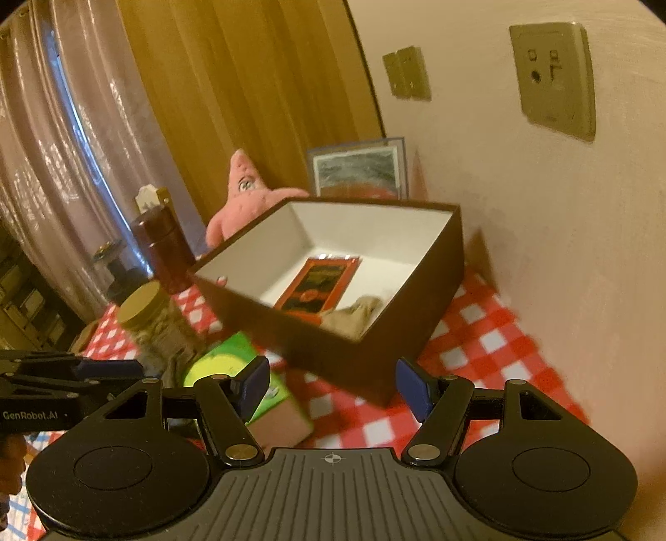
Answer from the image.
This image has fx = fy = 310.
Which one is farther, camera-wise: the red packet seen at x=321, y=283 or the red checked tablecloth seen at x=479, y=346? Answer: The red packet.
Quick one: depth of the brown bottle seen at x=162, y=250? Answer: Roughly 61.7 cm.
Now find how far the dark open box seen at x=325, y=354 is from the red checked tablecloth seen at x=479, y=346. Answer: Roughly 18.7 cm.
